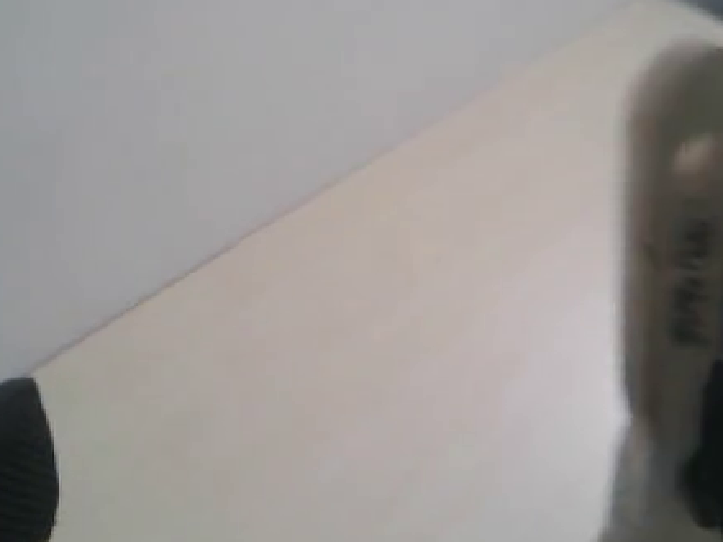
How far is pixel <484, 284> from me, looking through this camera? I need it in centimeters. About 55.3 centimetres
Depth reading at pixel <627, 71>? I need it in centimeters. About 76.2 centimetres
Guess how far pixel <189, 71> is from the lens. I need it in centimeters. About 39.8 centimetres
